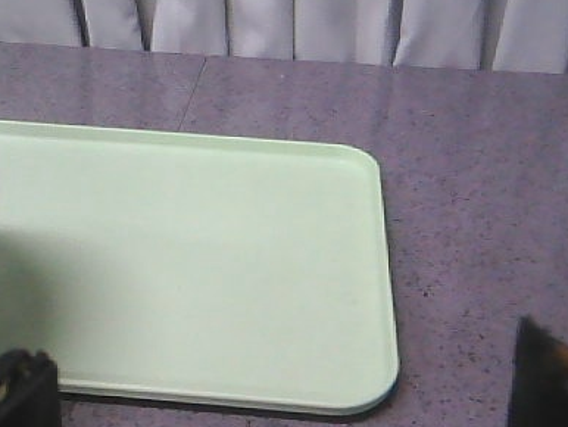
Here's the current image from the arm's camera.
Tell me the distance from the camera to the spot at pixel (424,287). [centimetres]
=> 45.5cm.
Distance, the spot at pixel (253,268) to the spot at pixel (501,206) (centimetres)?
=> 20.1cm.
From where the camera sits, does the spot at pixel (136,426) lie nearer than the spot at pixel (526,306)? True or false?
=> True.
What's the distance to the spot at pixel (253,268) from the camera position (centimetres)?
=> 45.4cm.
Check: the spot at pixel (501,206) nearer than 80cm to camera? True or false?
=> True.
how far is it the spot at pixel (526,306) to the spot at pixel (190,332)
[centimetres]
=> 20.3cm.
